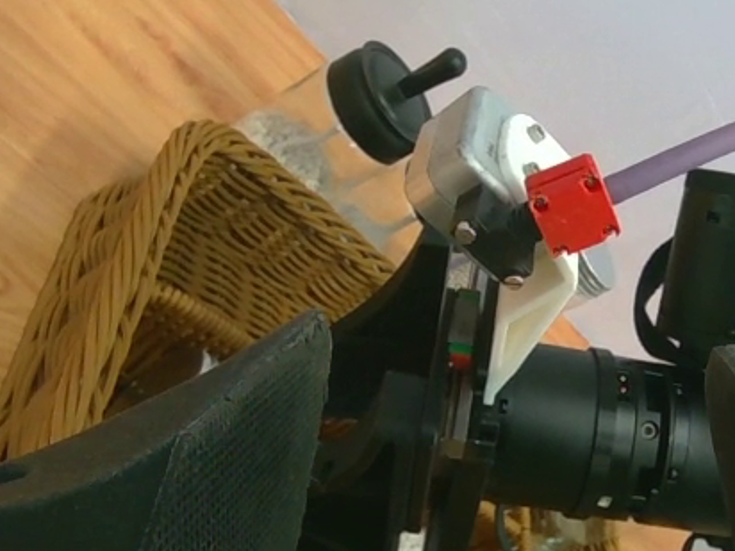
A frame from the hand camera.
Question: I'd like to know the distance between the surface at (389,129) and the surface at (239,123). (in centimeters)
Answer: They're about 9.1 cm apart.

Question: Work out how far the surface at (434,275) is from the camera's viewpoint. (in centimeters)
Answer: Depth: 27.1 cm.

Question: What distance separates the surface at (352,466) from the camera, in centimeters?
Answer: The camera is 22.2 cm from the surface at (352,466).

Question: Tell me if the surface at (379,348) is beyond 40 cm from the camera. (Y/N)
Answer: N.

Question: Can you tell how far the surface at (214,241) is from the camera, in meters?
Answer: Estimated at 0.408 m.

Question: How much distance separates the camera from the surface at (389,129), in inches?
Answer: It's 15.7 in away.

